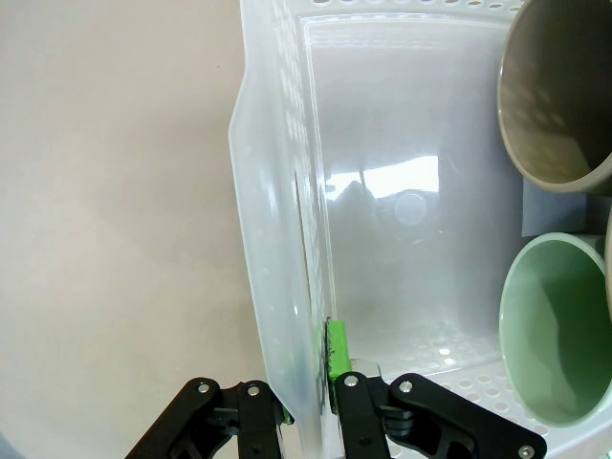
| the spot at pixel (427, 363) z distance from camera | 19 centimetres. |
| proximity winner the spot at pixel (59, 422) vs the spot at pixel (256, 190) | The spot at pixel (256, 190). |
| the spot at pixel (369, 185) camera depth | 16 centimetres. |
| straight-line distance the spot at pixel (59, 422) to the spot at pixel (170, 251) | 24 centimetres. |
